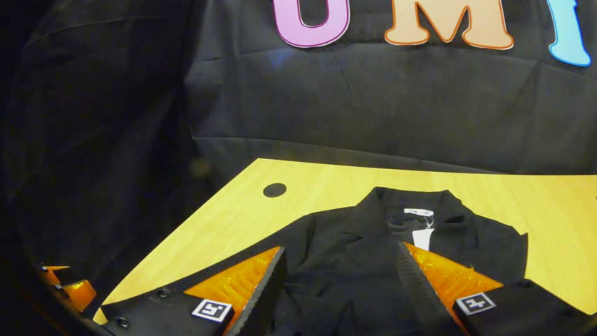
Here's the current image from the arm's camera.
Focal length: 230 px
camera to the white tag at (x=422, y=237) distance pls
About 32.7 cm.

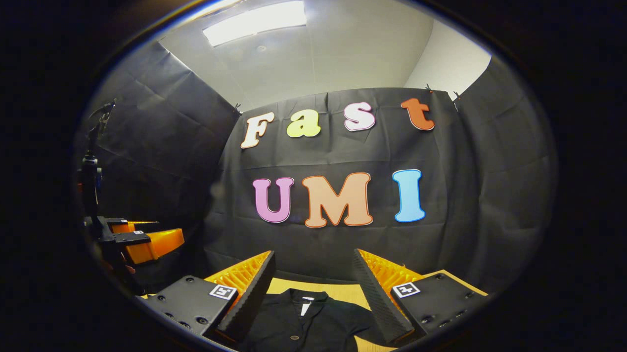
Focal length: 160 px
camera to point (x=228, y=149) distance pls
About 115.9 cm.

